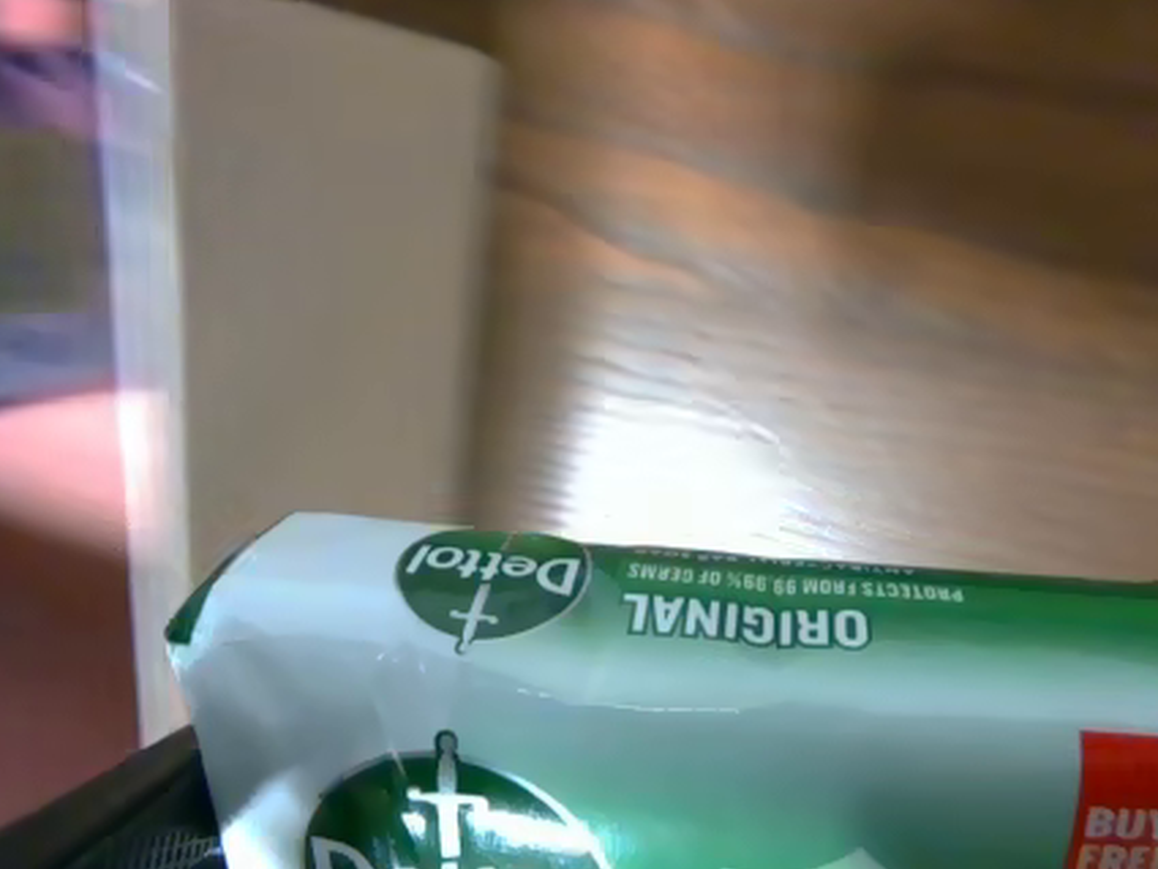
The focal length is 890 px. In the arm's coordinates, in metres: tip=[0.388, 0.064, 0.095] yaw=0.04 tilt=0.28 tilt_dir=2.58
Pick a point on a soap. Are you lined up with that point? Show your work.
Soap: at (720, 755)
Where the gripper would land: (799, 480)
Offset right in the picture ≈ 0.009 m (measured in the arm's xy plane; from this camera angle, the point appears left of the landing spot)
Offset up in the picture ≈ 0.021 m (measured in the arm's xy plane; from this camera angle, the point appears below the landing spot)
Picture right, in the arm's axes = (cos(yaw), sin(yaw)) = (cos(0.04), sin(0.04)) = (0.999, 0.040)
Picture up, in the arm's axes = (-sin(yaw), cos(yaw)) = (-0.040, 0.999)
Move = offset right × picture right + offset up × picture up = 0.009 × (0.999, 0.040) + 0.021 × (-0.040, 0.999) = (0.008, 0.021) m
Target = tip + move = (0.388, 0.064) + (0.008, 0.021) = (0.396, 0.085) m
Distance to move = √(0.008² + 0.021²) = 0.022 m
Lined up (within 0.02 m)? 0.022 ≥ 0.02, so no
